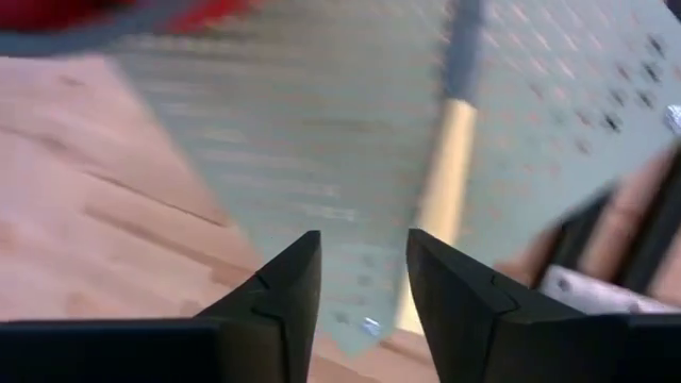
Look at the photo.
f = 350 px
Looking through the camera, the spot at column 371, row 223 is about 175 mm away.
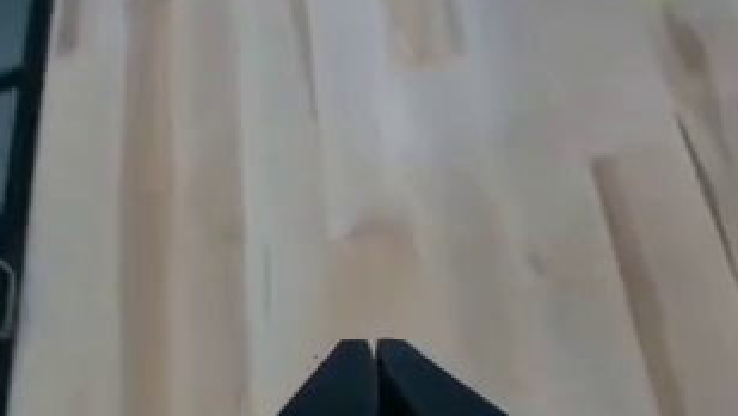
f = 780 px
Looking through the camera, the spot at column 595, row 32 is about 415 mm away.
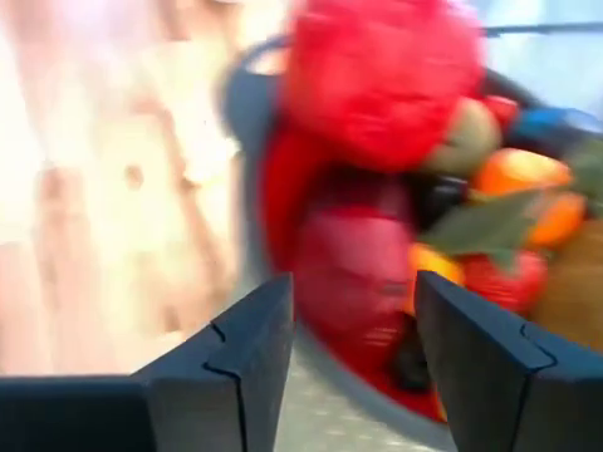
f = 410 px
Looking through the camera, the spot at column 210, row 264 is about 369 mm away.
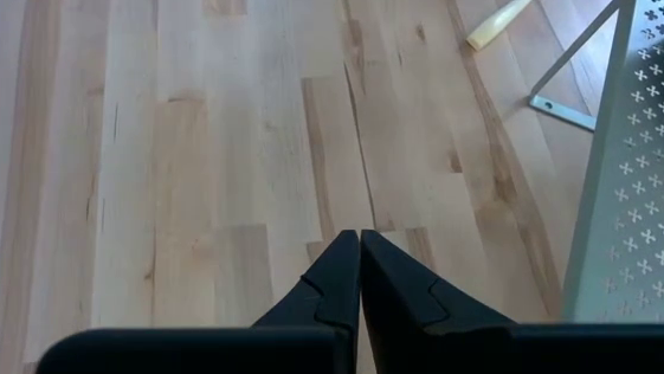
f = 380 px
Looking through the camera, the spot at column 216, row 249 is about 304 mm away.
